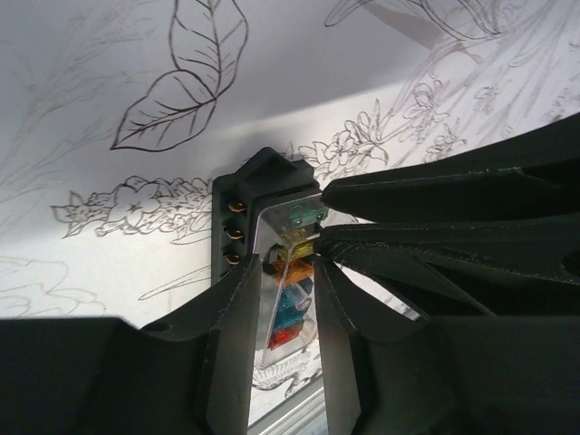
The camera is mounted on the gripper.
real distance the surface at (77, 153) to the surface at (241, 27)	71 millimetres
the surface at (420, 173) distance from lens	127 millimetres
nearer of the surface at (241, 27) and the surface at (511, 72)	The surface at (241, 27)
